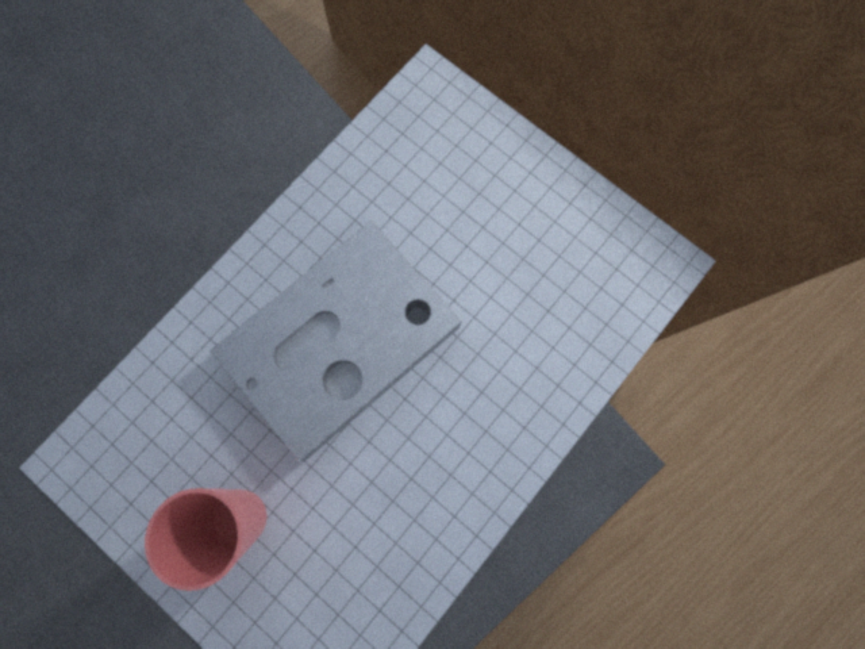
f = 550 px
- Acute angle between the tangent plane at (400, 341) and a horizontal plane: 0°
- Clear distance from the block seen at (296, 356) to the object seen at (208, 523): 2 inches
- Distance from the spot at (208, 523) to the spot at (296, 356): 6 inches
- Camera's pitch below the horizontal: 79°
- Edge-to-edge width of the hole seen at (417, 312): 1 inch
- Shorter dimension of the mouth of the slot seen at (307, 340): 1 inch
